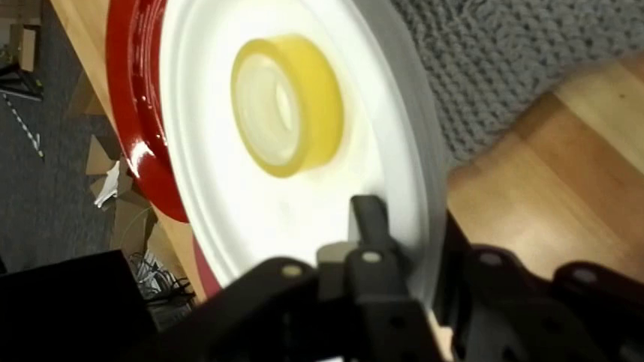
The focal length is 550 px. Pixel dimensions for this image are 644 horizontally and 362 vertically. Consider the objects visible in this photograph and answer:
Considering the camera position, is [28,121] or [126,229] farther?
[28,121]

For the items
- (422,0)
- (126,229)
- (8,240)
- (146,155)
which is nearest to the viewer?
(422,0)

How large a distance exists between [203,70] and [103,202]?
2699 mm

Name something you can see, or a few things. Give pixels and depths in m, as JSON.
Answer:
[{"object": "yellow tape roll", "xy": [320, 109], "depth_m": 0.183}, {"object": "white plate", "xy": [284, 220], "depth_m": 0.230}]

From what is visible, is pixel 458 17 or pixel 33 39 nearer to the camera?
pixel 458 17

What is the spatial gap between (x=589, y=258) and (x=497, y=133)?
0.226 ft

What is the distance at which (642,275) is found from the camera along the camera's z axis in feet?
0.778

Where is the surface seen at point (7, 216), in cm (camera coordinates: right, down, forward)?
(-290.1, 33.2, 497.0)

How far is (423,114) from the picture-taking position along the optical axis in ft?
0.444

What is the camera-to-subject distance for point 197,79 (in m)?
0.234

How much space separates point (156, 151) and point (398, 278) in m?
0.452

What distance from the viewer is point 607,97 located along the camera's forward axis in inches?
9.29

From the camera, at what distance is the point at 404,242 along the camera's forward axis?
13.9 centimetres

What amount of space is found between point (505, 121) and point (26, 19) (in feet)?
13.736

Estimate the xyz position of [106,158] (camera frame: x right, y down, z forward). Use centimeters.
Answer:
(-107.3, -11.3, 270.4)

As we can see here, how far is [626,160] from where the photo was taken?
23.5 cm

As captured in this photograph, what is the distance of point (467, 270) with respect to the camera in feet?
0.407

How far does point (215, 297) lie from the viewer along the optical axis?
0.109 metres
